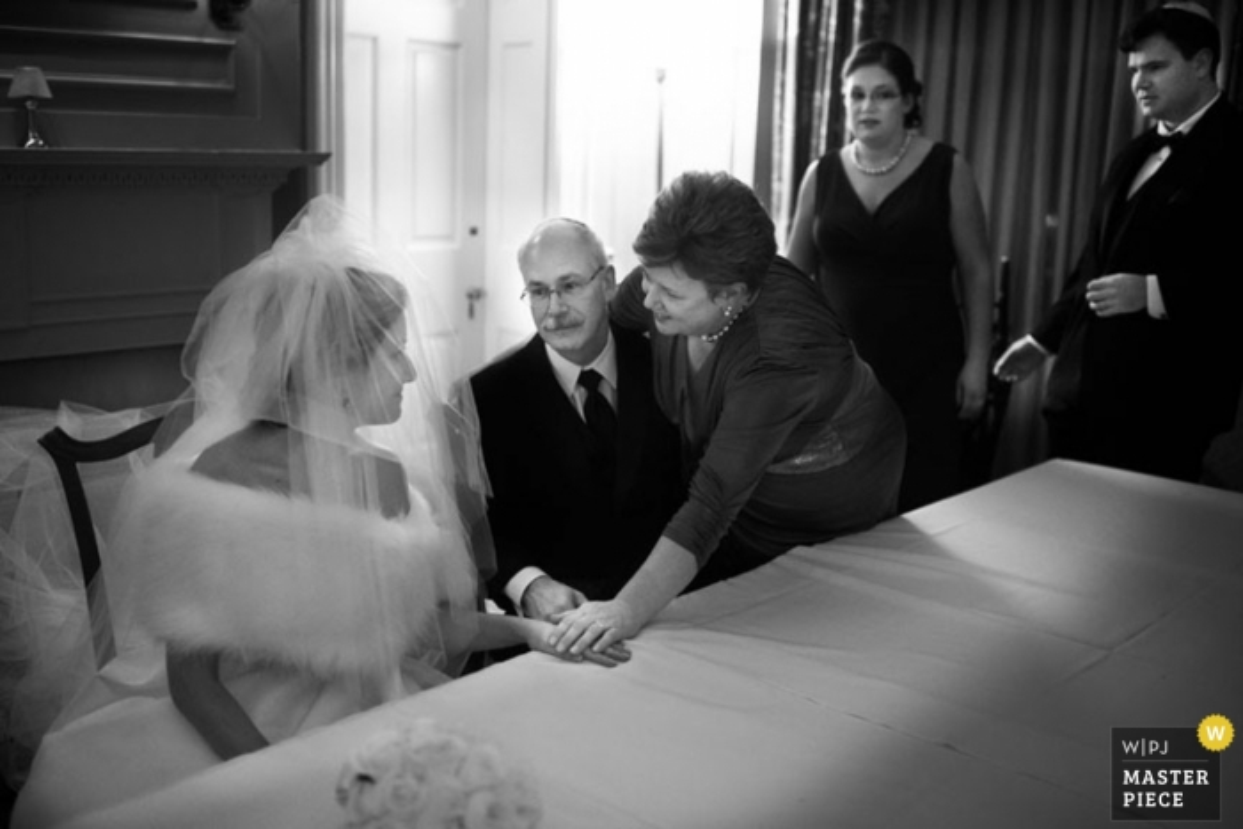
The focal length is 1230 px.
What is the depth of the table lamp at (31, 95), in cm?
378.5
